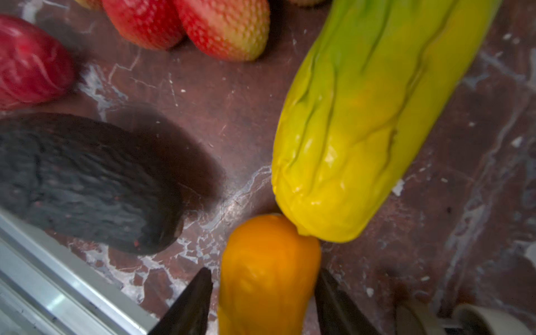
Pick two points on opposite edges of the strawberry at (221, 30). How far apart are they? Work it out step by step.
Physical size ≈ 3.4 cm
Edges: (185, 30), (268, 30)
Apparent size = 268 − 185 = 83 px
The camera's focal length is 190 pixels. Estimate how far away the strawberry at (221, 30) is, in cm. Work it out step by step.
Depth = focal length × physical size ÷ apparent size = 190 × 3.4 ÷ 83 = 7.8 cm
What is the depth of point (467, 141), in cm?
8.9
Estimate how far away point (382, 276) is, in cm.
10.0
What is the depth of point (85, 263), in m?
0.13
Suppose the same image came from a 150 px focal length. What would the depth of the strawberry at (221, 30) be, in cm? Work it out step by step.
Depth = focal length × physical size ÷ apparent size = 150 × 3.4 ÷ 83 = 6.1 cm
